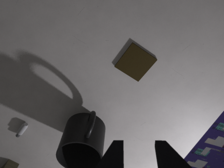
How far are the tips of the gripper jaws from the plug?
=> 37.3 centimetres
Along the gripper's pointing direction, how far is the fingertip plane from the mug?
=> 17.1 centimetres
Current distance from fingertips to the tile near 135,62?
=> 22.7 centimetres
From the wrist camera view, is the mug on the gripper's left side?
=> Yes
